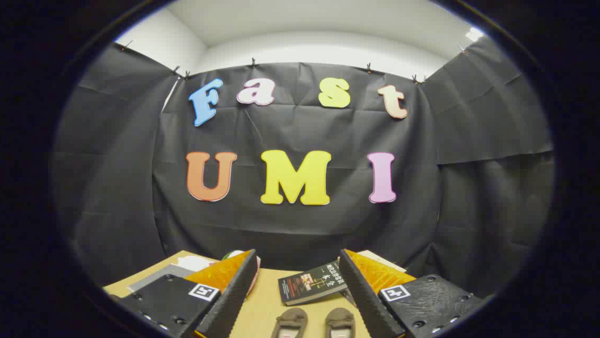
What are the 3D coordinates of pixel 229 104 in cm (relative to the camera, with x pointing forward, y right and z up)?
(91.7, -43.8, 45.9)

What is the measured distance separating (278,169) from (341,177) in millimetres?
322

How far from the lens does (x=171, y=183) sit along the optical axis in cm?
81.7

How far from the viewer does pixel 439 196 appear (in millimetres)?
755

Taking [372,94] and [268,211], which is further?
[372,94]

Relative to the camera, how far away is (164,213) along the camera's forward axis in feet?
2.57

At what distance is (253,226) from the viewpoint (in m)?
0.81

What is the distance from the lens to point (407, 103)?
89.3 centimetres

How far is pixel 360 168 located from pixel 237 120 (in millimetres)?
747

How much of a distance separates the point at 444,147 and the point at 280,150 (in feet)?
3.22

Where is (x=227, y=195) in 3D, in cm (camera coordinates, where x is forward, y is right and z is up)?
(83.5, -38.7, -15.7)

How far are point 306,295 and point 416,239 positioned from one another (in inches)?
29.88

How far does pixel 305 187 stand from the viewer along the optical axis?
0.84m

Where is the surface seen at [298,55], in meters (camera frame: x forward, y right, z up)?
(0.962, -0.021, 0.947)

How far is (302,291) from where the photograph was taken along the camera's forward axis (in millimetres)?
432

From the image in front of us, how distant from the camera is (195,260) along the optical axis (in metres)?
0.49

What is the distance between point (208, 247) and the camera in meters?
0.78

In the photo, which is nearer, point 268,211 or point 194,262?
point 194,262

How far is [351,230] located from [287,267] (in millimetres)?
413

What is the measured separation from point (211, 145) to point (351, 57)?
47.15 inches
